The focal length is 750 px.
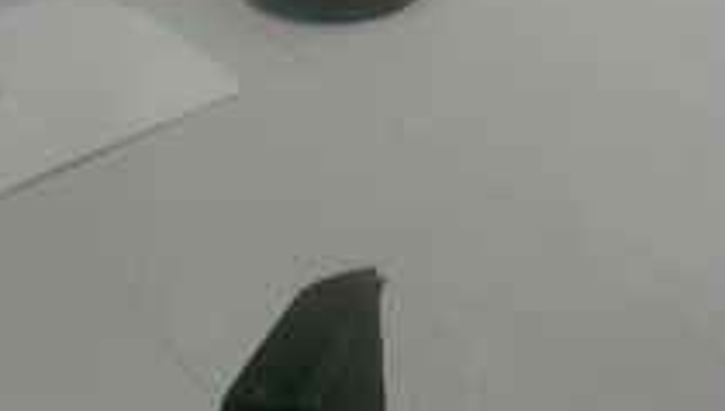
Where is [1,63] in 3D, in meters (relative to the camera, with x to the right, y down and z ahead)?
(-0.113, -0.044, 0.271)

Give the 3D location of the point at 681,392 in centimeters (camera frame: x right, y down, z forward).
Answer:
(7.0, 4.1, 15.3)

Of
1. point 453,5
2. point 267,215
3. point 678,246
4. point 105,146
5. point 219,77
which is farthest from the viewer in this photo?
point 453,5

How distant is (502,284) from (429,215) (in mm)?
31

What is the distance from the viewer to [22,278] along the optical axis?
0.196 m

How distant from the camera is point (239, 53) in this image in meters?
0.270

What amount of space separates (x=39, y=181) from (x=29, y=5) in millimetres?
105

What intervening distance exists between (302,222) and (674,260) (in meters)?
0.098

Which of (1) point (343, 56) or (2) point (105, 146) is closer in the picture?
(2) point (105, 146)

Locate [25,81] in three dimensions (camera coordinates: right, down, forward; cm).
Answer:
(-10.3, -3.8, 26.3)

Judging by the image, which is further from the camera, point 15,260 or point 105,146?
point 105,146

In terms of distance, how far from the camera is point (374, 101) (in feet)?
0.799

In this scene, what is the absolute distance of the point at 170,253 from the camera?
198 millimetres

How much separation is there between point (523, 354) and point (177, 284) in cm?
8.4

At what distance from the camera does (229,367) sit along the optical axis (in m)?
0.170

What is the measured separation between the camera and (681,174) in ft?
0.679

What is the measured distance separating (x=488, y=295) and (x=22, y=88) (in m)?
0.166

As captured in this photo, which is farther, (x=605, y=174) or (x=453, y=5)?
(x=453, y=5)

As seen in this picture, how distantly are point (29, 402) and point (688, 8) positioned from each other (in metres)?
0.253

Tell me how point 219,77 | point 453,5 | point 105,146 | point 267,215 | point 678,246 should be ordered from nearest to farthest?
point 678,246 < point 267,215 < point 105,146 < point 219,77 < point 453,5

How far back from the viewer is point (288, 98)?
0.247 m

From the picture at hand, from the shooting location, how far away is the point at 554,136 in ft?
0.737

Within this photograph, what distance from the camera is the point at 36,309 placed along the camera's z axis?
0.188m
